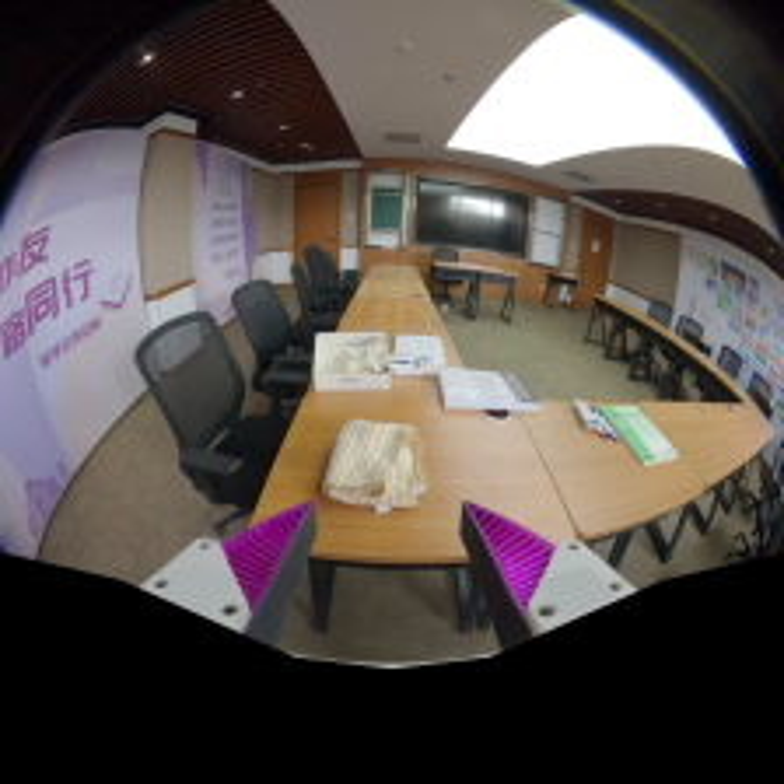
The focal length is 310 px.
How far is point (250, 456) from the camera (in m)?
1.054
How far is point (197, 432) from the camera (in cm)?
92.7
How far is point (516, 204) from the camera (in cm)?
483.0
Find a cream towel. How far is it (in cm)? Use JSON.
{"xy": [372, 463], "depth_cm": 53.1}
